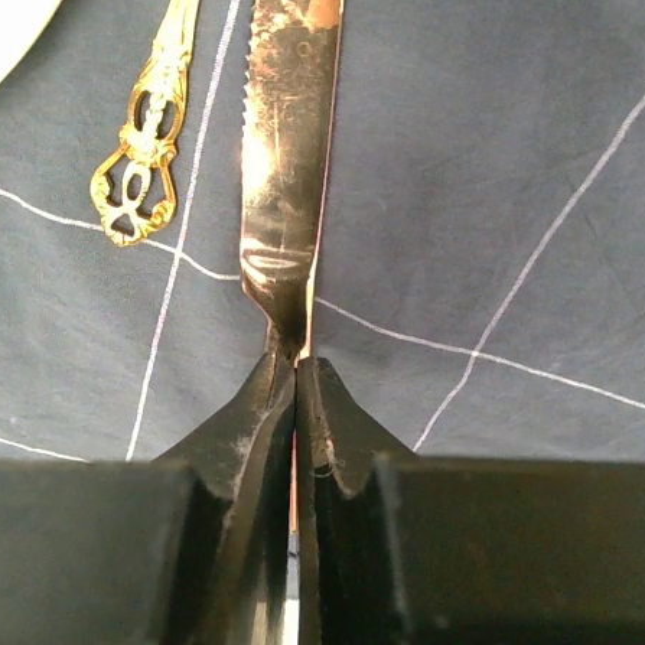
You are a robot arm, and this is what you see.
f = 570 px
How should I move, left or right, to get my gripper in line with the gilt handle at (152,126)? Left.
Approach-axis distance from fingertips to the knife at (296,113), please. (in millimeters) 28 mm.
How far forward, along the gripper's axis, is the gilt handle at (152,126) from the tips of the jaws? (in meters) 0.030 m.
